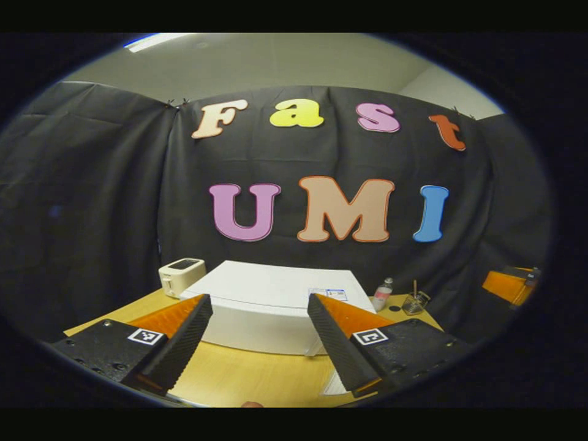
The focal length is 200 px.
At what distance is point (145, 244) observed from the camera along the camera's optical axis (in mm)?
719

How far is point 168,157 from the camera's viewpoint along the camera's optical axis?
79.4 centimetres

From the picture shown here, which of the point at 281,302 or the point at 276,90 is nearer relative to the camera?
the point at 281,302

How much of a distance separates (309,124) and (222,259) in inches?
29.97

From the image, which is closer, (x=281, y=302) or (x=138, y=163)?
(x=281, y=302)

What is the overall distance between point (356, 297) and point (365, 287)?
36.9 centimetres

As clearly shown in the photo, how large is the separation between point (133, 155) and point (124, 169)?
0.096 m

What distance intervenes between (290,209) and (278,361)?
59.1 centimetres

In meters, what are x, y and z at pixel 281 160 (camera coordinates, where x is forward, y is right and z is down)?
(0.752, -0.044, -0.273)

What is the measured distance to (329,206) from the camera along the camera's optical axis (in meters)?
0.736

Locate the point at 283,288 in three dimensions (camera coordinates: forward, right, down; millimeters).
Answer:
(448, -22, 188)

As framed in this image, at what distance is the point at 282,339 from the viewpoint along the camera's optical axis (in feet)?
1.209

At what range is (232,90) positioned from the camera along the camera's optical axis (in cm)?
80.2

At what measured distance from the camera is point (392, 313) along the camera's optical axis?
0.635m

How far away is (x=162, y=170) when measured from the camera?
0.786 metres

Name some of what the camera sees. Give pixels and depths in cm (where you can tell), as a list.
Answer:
- white microwave (266,306): 35.6 cm
- wooden table (248,376)

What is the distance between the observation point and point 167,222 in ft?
2.595

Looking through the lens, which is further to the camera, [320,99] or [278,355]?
[320,99]
